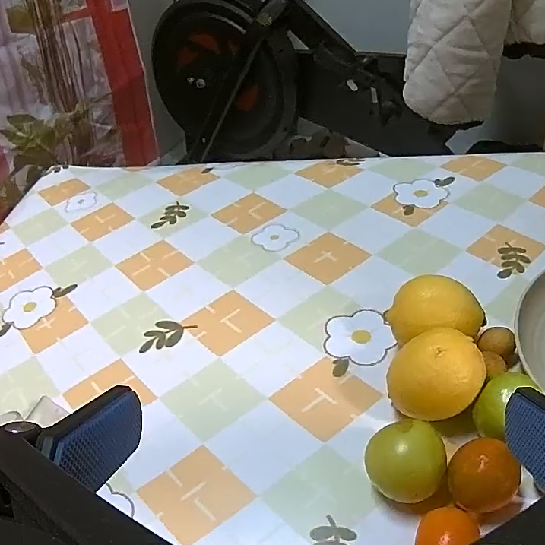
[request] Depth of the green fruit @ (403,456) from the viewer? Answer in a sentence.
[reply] The depth of the green fruit @ (403,456) is 29.2cm.
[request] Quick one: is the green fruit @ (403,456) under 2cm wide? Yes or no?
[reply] no
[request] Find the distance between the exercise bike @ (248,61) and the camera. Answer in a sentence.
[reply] The exercise bike @ (248,61) is at a depth of 128.9cm.
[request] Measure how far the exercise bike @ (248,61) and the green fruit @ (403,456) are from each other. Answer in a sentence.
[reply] The vector from the exercise bike @ (248,61) to the green fruit @ (403,456) has a length of 117.0cm.
